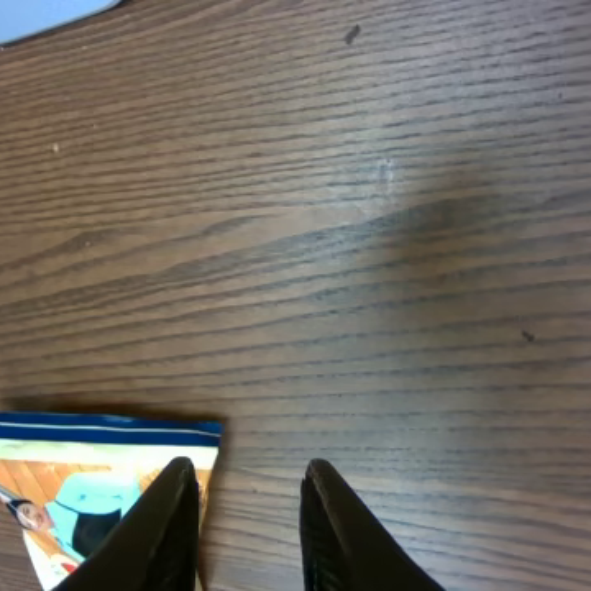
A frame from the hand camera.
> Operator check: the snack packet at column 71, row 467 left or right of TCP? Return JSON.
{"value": "left"}
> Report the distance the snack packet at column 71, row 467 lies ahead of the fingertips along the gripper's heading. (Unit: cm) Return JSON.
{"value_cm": 12.6}
